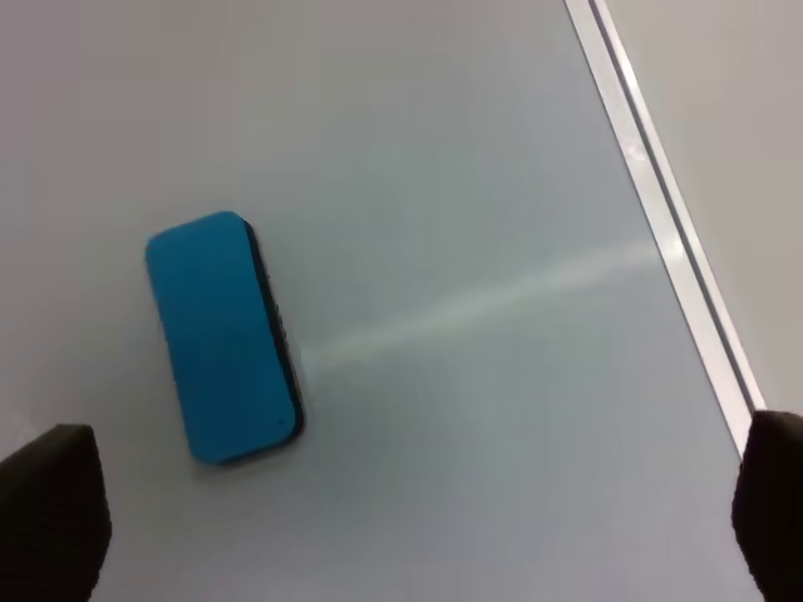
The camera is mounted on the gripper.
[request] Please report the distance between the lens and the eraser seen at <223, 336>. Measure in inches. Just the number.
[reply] 14.5
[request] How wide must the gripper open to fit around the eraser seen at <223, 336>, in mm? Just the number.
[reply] 57
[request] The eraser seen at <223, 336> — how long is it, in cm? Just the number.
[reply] 12.5
